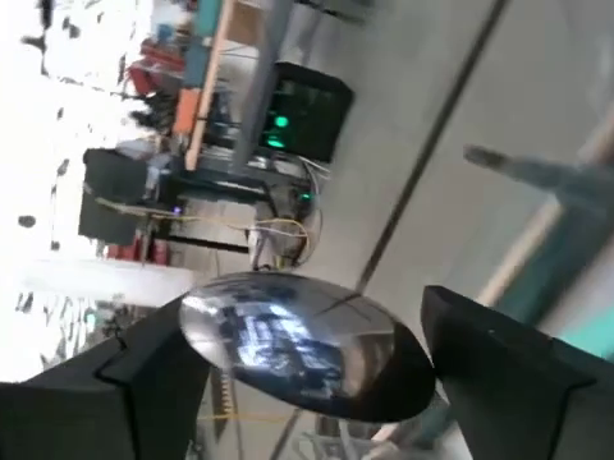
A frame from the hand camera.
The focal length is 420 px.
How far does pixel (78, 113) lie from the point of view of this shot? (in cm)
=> around 295.7 centimeters
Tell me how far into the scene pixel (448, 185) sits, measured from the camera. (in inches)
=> around 57.7 inches
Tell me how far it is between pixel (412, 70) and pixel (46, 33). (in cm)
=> around 248.0 centimeters
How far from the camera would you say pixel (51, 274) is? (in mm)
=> around 3267 millimeters
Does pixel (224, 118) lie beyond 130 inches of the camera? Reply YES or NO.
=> NO
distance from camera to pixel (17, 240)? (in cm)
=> around 307.3 centimeters
